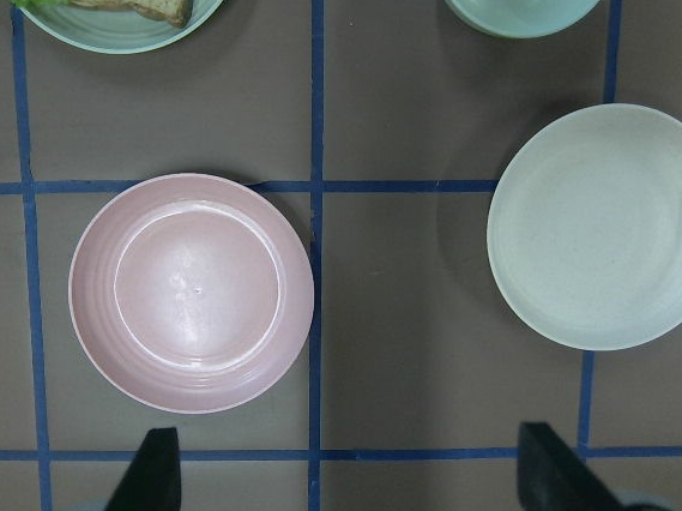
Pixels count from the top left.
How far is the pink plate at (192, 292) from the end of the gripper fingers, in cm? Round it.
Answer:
34 centimeters.
